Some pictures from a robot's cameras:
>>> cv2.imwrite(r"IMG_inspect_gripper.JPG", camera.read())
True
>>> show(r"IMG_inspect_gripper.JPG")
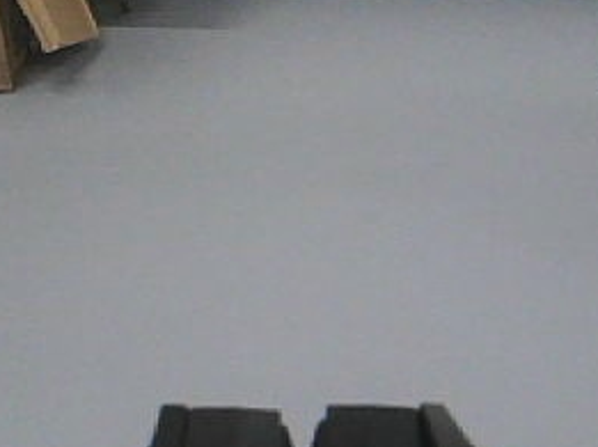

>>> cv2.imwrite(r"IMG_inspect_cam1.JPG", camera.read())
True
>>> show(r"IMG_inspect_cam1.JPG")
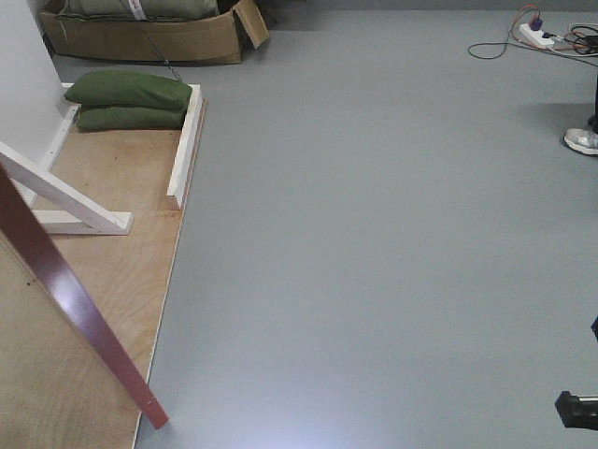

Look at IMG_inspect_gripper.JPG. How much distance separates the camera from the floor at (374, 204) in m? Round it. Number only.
1.9
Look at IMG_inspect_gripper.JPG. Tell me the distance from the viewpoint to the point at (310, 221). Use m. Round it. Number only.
1.8
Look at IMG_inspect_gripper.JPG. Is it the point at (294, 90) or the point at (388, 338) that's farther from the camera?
point at (294, 90)
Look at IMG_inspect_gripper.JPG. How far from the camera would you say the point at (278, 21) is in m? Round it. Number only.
2.5
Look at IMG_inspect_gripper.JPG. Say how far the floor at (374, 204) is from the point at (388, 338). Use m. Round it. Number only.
0.4
